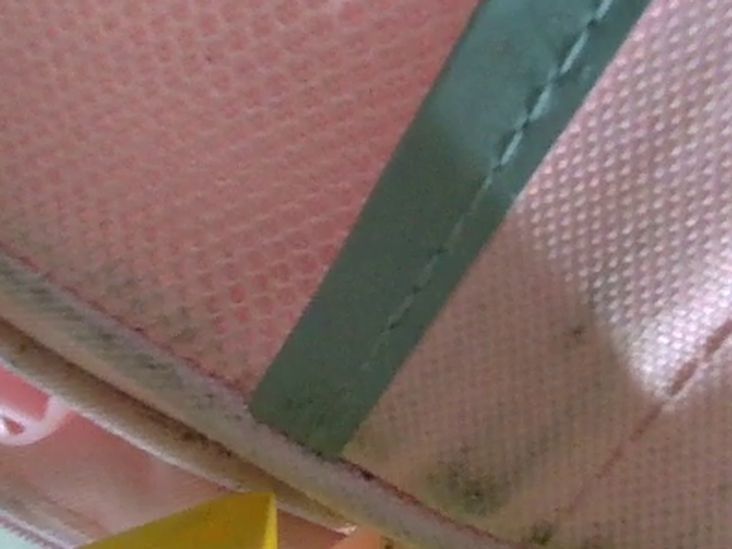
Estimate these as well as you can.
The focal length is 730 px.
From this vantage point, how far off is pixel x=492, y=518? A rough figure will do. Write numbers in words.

seven centimetres

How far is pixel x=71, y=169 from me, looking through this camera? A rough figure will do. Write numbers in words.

seven centimetres

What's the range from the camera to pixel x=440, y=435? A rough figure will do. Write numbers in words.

seven centimetres

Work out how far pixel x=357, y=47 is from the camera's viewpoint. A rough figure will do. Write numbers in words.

six centimetres

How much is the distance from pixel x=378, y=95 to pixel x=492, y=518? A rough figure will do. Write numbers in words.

four centimetres

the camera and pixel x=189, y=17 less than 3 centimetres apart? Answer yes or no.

no

